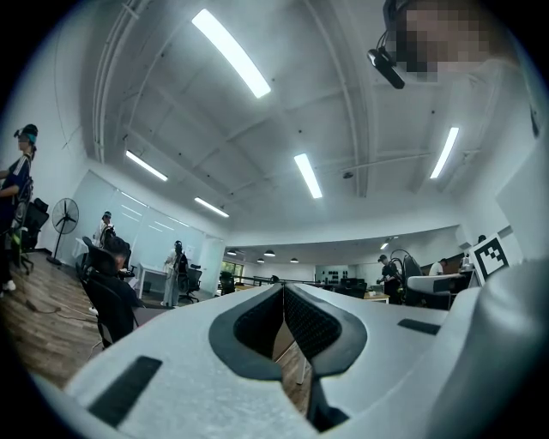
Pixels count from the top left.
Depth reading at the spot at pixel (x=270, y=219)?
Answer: 15.0 ft
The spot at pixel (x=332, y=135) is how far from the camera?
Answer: 7.2 ft
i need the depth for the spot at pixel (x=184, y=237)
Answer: 12.4 ft
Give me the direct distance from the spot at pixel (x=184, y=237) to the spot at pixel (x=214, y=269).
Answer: 5.8 ft
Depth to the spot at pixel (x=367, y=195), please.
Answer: 10.7 ft
